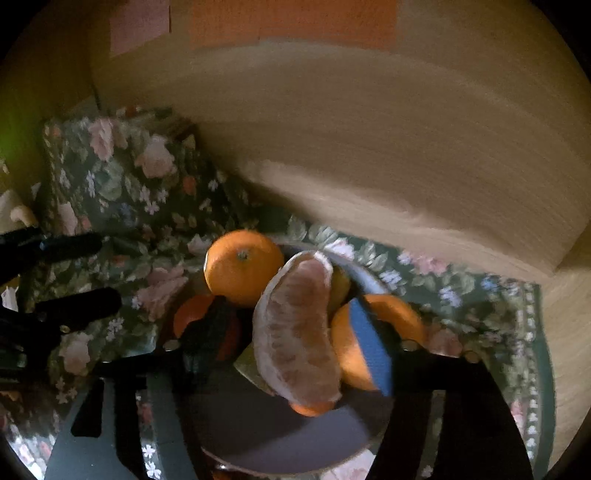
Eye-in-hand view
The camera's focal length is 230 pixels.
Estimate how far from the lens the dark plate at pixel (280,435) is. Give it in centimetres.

11.6

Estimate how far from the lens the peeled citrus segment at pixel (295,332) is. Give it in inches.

4.7

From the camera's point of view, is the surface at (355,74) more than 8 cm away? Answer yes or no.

yes

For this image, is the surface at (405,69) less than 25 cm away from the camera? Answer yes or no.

yes

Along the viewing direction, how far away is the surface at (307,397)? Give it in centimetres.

10.2

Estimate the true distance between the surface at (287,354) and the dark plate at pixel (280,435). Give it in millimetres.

75

